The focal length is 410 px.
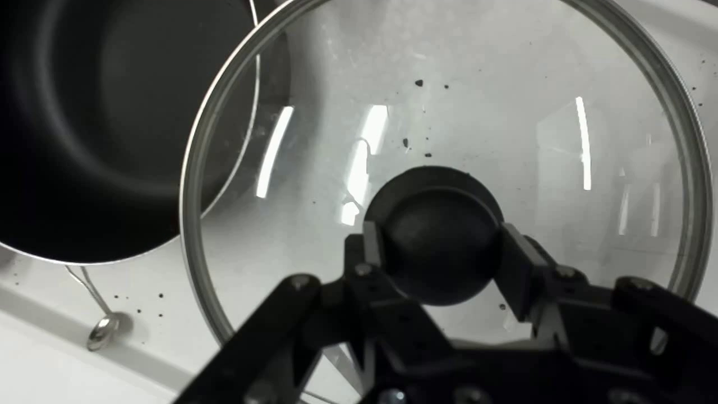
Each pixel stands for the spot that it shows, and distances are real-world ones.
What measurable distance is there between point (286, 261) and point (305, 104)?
136mm

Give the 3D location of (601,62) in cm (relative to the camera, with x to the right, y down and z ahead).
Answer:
(17.6, -10.2, 29.9)

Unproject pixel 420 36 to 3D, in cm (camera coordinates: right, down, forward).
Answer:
(4.6, -12.5, 31.0)

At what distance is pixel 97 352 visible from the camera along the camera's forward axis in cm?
39.1

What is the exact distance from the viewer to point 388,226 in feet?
0.554

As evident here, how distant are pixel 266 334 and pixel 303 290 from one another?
0.019m

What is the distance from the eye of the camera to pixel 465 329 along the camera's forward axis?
35.7 cm

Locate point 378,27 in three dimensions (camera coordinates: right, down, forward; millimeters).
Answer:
(14, -133, 313)

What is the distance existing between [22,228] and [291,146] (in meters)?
0.201

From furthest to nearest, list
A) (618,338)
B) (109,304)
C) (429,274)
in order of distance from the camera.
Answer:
(109,304)
(429,274)
(618,338)

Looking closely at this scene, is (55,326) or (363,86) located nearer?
(363,86)

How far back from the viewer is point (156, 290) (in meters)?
0.381

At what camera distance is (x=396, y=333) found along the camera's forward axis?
0.301ft

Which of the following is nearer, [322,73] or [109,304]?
[322,73]

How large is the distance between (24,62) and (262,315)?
14.94 inches

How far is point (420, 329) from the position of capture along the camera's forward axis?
9.3 cm

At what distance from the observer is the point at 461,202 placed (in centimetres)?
16.6

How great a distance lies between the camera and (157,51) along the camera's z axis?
1.126ft

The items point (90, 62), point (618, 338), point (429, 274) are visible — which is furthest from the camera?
point (90, 62)

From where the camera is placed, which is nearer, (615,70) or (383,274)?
(383,274)

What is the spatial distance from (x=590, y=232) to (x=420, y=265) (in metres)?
0.223

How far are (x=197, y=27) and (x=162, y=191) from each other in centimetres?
14.1

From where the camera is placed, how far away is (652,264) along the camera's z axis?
32.0cm
